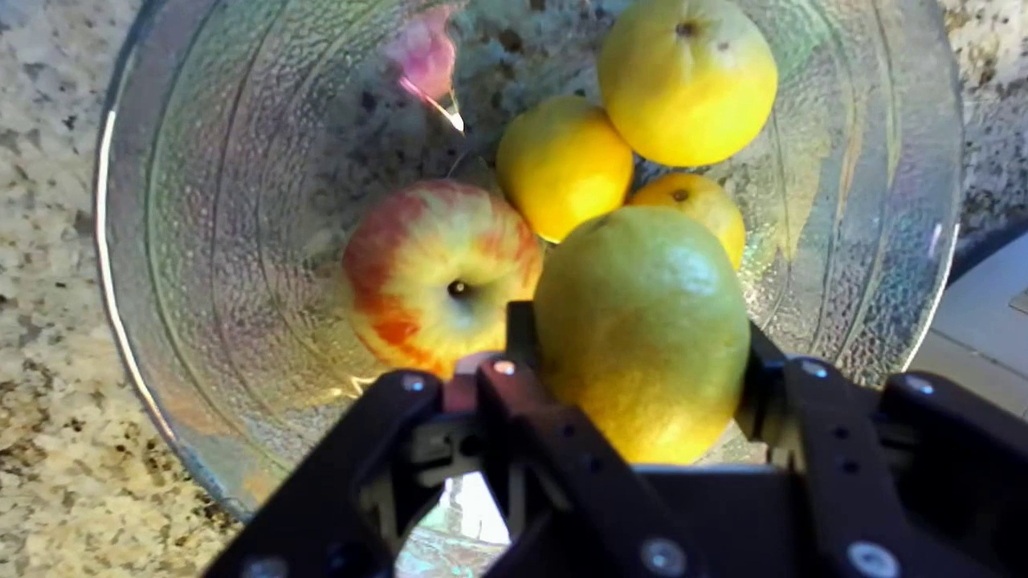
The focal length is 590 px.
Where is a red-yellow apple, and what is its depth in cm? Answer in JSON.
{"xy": [442, 273], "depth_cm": 21.9}
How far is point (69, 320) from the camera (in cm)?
28.4
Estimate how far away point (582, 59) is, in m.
0.276
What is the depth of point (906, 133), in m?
0.252
